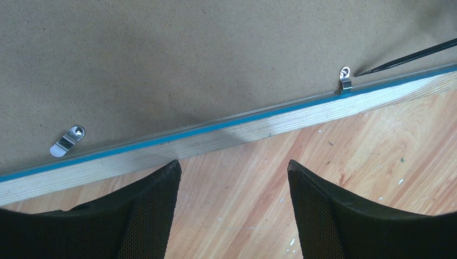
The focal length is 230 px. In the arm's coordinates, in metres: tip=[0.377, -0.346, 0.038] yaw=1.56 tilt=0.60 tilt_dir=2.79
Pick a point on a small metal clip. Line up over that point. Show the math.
Small metal clip: at (71, 137)
Where the gripper would land: (224, 147)
Gap right in the image ≈ -0.094 m
Gap up in the image ≈ 0.017 m
Image right, in the arm's axes = (cos(yaw), sin(yaw)) = (cos(1.56), sin(1.56)) = (0.011, 1.000)
Image up, in the arm's axes = (-sin(yaw), cos(yaw)) = (-1.000, 0.011)
Move = gap right × image right + gap up × image up = -0.094 × (0.011, 1.000) + 0.017 × (-1.000, 0.011) = (-0.018, -0.094) m
New position = tip + move = (0.377, -0.346) + (-0.018, -0.094) = (0.359, -0.440) m
Length of the move = √((-0.018)² + (-0.094)²) = 0.096 m
Lined up before moving (within 0.02 m)? 0.096 ≥ 0.02, so no
